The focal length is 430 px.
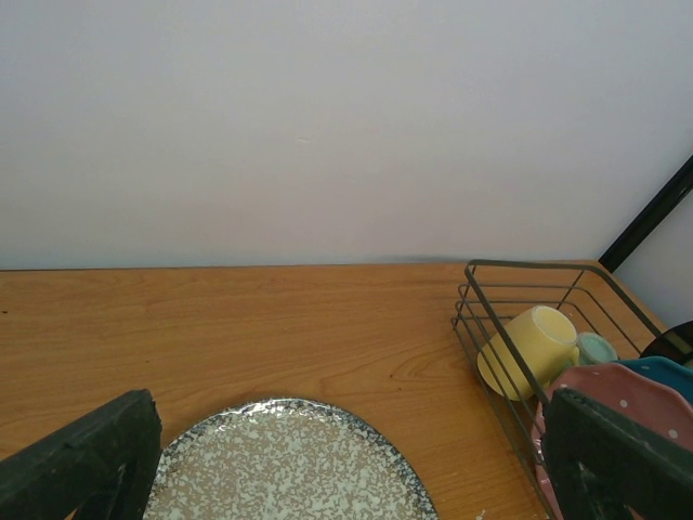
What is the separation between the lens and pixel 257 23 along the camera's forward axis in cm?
39.5

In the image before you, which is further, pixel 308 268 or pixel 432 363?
pixel 308 268

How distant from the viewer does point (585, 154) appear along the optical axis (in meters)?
0.664

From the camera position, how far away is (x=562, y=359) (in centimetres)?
46.8

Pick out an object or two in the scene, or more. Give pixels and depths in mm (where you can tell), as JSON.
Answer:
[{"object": "rack", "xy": [510, 313]}, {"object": "mug", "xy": [532, 348], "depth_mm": 468}, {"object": "plate", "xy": [287, 466], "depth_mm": 392}]

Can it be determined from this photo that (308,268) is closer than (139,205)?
No

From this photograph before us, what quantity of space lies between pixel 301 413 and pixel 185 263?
263 mm

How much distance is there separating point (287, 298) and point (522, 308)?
38.9 centimetres

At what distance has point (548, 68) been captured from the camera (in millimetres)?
532

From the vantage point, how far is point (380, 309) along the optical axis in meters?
0.598

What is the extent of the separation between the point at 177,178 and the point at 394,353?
0.337 metres

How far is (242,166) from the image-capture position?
49.2 cm

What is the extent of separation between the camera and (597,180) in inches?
28.37

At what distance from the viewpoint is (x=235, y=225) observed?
547mm

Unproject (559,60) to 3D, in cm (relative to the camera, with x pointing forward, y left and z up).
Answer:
(52.8, -27.2, 25.3)

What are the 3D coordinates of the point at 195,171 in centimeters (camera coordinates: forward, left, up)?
(47.9, 16.7, 10.1)

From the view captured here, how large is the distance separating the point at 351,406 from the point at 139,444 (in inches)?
15.91

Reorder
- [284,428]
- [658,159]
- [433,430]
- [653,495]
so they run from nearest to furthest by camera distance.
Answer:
[653,495]
[284,428]
[433,430]
[658,159]
